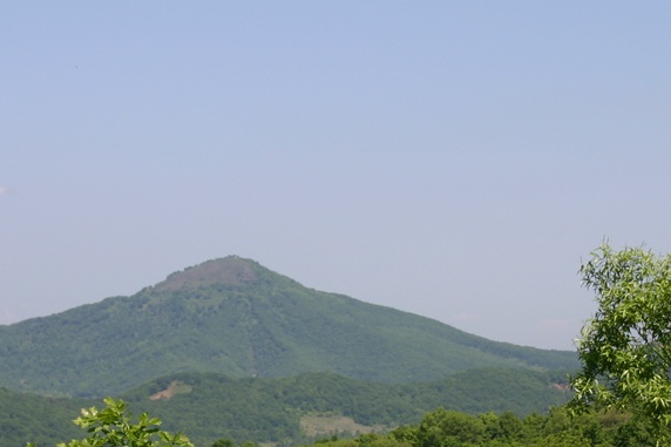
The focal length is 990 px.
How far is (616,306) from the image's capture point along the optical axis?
670 inches

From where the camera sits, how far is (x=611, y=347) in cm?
1699

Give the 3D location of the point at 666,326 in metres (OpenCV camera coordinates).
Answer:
(5.65, 1.78, 16.99)

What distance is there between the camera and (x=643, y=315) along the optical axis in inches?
662

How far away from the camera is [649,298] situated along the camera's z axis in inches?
661

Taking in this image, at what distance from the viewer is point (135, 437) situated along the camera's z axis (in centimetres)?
1179

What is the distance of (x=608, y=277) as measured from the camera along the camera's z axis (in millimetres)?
17683

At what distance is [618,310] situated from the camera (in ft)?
55.0

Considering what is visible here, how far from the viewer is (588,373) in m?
17.3

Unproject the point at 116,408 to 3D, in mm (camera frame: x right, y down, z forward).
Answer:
(-2609, 2213, 11612)

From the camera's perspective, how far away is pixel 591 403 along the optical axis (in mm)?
17853
